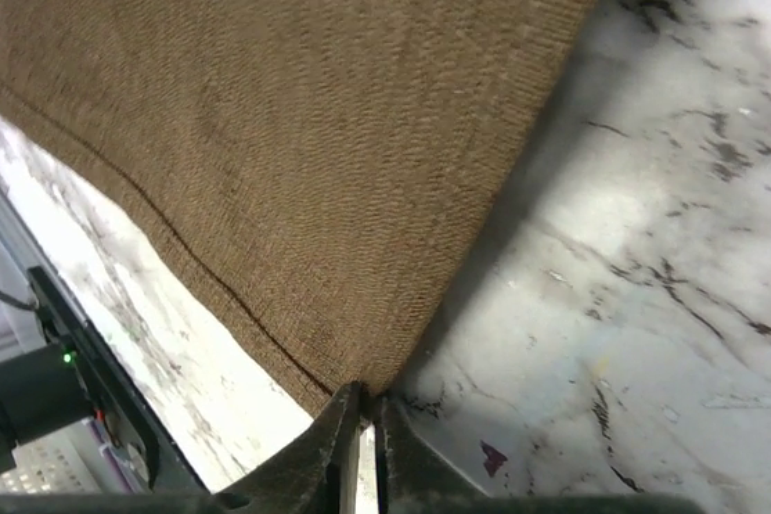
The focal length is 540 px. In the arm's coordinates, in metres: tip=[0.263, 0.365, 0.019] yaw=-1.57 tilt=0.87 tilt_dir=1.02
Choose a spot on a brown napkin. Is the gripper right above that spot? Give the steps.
Brown napkin: at (309, 153)
Spot straight below the gripper: (370, 402)
Offset right in the picture ≈ -0.014 m
Offset up in the picture ≈ 0.065 m
Picture right, in the arm's axes = (cos(yaw), sin(yaw)) = (cos(-1.57), sin(-1.57)) = (0.001, -1.000)
Picture up, in the arm's axes = (-sin(yaw), cos(yaw)) = (1.000, 0.001)
Move = offset right * picture right + offset up * picture up = -0.014 * (0.001, -1.000) + 0.065 * (1.000, 0.001) = (0.065, 0.014) m
New position = tip + move = (0.263, 0.365) + (0.065, 0.014) = (0.328, 0.379) m
Length of the move = sqrt(0.065^2 + 0.014^2) = 0.066 m
Lined up (within 0.02 m)? 0.066 >= 0.02, so no
